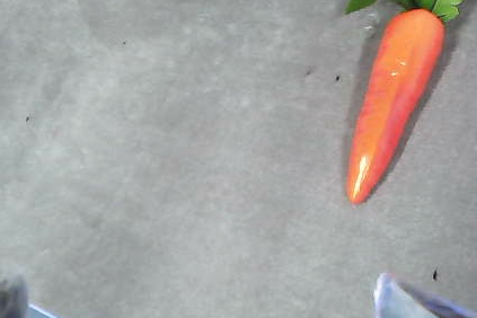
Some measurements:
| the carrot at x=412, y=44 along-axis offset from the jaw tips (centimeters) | 24.1 |
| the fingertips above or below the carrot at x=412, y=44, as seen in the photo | below |
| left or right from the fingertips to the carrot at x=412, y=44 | right |
